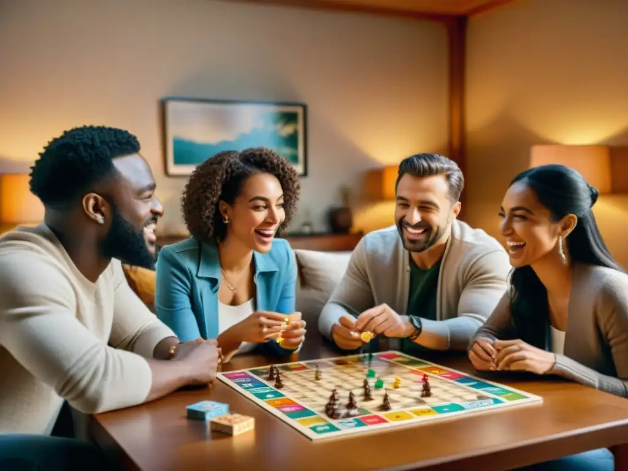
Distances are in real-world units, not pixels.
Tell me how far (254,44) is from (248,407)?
146 inches

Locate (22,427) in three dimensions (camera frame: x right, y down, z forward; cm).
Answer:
(-66, 44, 156)

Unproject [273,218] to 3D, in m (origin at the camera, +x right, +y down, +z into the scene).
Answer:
(-0.13, -0.06, 2.21)

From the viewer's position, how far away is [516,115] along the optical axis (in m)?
4.95

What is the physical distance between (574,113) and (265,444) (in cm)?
380

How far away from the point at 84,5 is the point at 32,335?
3.53m

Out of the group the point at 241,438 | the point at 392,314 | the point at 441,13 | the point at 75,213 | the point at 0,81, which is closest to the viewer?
the point at 241,438

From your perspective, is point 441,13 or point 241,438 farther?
point 441,13

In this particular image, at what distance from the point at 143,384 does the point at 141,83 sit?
11.1 feet

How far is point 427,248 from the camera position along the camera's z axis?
7.60ft

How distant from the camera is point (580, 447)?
138 cm

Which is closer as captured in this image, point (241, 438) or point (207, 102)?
point (241, 438)

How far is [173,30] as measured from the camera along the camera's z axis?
459 cm

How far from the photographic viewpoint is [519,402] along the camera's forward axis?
5.09 feet

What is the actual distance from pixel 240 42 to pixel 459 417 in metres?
3.83

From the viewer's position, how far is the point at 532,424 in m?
1.42

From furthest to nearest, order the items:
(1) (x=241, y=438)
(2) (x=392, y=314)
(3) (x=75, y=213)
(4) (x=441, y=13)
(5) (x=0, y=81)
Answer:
1. (4) (x=441, y=13)
2. (5) (x=0, y=81)
3. (2) (x=392, y=314)
4. (3) (x=75, y=213)
5. (1) (x=241, y=438)

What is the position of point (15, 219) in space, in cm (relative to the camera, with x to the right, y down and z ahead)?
(-173, -9, 397)

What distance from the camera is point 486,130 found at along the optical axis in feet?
17.3

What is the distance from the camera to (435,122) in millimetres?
5520

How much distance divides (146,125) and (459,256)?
2.84 metres

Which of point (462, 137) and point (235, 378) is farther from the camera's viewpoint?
point (462, 137)

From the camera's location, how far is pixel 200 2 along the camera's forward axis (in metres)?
4.66
